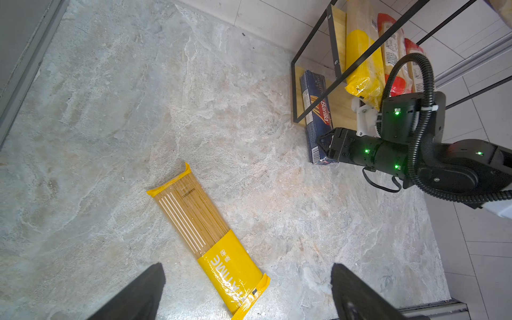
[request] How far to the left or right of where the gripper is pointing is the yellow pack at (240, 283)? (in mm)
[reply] About 15 millimeters to the left, I think.
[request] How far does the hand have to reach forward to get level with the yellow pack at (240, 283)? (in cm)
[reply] 13.7 centimeters.
